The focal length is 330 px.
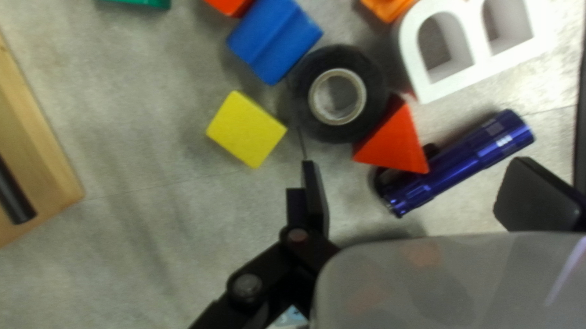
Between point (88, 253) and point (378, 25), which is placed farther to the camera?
point (88, 253)

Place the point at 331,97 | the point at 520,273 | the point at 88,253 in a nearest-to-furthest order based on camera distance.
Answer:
the point at 520,273, the point at 331,97, the point at 88,253

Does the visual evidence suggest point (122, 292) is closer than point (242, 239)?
No

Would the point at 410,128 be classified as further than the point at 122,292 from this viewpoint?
No

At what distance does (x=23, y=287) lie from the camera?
0.33 metres

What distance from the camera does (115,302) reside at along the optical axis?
1.038 feet

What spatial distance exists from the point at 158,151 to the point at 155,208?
0.168 ft

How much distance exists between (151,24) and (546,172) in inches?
9.04

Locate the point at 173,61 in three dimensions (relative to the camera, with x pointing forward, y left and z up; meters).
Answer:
(0.220, 0.079, 0.071)

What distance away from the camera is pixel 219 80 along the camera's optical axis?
22.0cm

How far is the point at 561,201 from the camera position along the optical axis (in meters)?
0.12

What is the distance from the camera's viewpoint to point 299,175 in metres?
0.24

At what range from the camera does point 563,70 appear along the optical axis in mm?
187

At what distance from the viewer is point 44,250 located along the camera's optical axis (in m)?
0.30

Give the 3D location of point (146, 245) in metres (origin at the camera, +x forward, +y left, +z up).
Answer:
(0.285, 0.125, -0.068)

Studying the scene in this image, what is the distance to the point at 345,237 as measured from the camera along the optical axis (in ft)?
0.82

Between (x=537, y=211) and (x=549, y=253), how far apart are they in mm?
63

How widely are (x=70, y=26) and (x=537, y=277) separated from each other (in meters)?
0.28

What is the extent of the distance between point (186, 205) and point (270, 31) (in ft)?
0.51

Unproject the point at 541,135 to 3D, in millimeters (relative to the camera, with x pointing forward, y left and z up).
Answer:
(202, -154, 20)

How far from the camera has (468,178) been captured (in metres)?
0.22

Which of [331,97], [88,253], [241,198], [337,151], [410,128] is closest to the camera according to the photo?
[410,128]

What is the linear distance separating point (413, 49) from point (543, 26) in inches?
2.22
